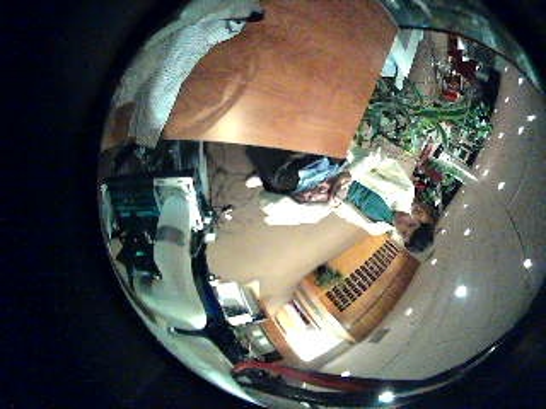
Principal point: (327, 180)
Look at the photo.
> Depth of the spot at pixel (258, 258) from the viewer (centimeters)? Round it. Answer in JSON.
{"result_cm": 169}
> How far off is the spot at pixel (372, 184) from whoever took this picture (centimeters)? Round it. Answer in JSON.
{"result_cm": 75}
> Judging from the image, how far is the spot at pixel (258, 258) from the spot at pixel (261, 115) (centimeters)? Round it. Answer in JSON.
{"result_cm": 223}
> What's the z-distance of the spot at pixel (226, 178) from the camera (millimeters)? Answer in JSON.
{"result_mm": 862}
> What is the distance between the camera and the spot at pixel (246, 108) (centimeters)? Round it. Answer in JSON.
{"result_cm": 21}
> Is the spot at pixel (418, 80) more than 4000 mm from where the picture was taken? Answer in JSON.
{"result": false}
